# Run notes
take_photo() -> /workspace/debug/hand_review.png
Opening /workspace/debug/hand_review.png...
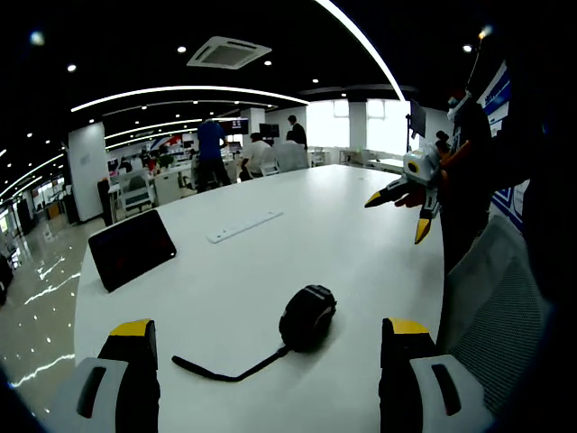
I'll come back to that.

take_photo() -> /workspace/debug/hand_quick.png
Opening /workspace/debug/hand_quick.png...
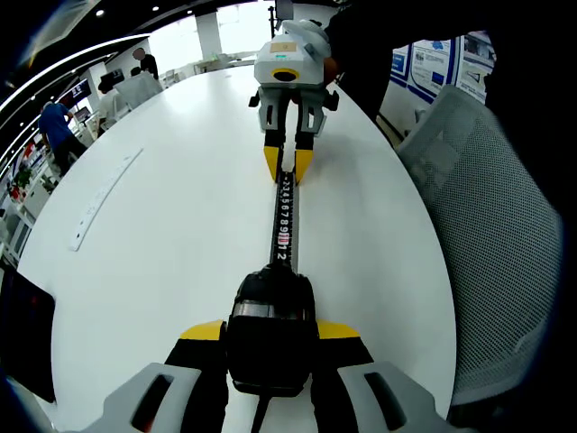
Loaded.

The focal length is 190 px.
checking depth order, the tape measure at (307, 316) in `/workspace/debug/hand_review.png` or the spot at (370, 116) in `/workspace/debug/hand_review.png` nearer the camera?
The tape measure at (307, 316) in `/workspace/debug/hand_review.png`
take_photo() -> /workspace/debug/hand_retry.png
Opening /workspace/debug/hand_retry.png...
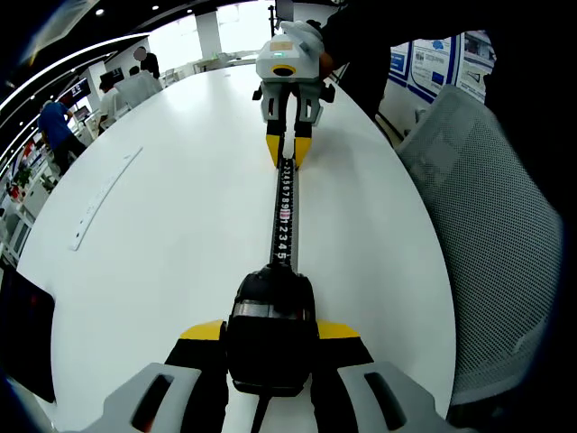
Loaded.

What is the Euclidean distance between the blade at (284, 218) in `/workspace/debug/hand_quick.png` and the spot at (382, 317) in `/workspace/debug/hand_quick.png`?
0.15 meters
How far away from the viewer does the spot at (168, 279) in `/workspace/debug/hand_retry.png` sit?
0.18 meters
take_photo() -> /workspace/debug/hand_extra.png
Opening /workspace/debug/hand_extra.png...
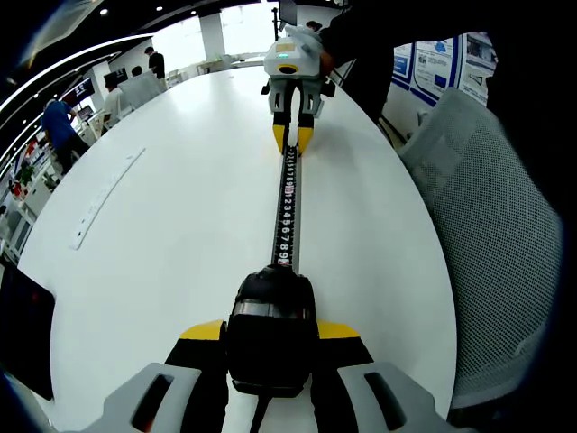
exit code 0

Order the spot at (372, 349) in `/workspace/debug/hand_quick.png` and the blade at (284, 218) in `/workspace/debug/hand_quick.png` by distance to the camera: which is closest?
The spot at (372, 349) in `/workspace/debug/hand_quick.png`
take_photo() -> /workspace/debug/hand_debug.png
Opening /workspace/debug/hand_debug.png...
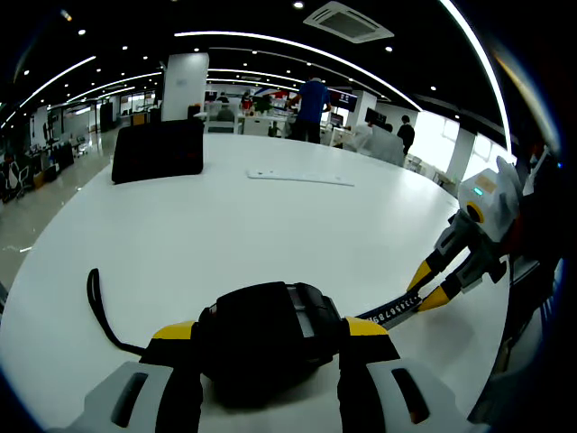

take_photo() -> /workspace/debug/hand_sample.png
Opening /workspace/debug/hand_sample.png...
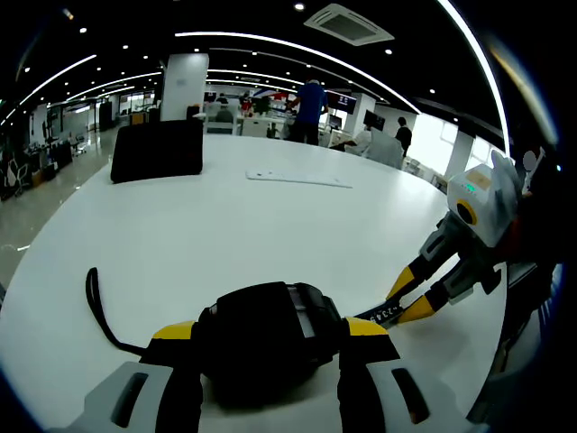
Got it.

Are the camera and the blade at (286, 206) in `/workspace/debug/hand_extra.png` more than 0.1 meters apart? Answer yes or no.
Yes
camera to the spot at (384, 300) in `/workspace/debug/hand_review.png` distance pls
0.30 meters
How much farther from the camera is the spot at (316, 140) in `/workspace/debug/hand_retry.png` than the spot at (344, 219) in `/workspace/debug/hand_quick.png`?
0.10 meters
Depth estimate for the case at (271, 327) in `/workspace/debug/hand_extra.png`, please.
0.08 meters
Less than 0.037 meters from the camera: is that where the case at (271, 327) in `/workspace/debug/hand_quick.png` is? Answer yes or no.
No
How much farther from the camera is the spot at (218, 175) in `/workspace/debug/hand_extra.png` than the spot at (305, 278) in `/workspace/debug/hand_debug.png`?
0.07 meters
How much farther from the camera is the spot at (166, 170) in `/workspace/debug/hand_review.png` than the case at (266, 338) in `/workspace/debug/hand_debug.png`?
2.80 meters
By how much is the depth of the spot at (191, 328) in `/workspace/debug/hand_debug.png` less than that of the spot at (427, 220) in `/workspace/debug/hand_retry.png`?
0.13 meters
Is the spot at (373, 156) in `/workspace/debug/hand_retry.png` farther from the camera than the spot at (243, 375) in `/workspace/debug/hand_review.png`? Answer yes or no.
Yes
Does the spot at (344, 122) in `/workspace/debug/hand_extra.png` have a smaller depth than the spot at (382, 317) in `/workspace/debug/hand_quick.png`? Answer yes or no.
No
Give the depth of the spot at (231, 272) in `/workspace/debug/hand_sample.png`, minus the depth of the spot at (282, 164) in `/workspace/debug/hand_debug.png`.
-0.33 meters
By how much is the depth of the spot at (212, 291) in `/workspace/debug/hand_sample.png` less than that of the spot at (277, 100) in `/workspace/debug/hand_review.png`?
5.68 meters
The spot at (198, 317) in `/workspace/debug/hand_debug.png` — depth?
0.15 meters
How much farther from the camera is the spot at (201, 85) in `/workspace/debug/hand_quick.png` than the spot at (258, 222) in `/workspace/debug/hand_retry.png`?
0.57 meters
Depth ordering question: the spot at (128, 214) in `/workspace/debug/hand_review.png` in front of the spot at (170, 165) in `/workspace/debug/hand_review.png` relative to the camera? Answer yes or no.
Yes
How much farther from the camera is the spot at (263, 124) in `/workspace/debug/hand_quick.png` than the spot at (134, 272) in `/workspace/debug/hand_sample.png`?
0.06 meters
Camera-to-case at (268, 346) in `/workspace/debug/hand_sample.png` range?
0.07 meters
